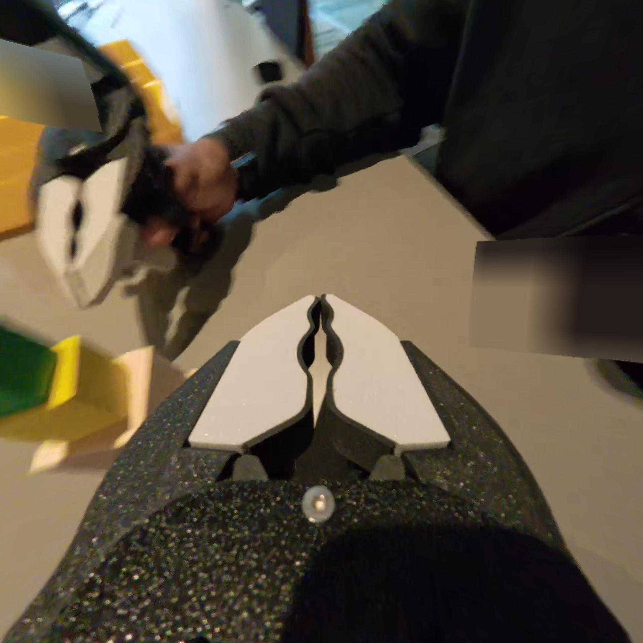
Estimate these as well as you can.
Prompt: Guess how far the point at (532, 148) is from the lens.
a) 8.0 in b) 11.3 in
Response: a

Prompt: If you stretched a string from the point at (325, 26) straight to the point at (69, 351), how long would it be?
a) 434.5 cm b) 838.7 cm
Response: a

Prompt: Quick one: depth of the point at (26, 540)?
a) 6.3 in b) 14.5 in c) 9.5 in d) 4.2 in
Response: a

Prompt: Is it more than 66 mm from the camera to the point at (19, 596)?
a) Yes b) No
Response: a

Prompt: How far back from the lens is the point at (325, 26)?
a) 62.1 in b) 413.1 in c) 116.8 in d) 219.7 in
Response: c

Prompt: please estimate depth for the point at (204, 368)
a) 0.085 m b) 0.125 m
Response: a

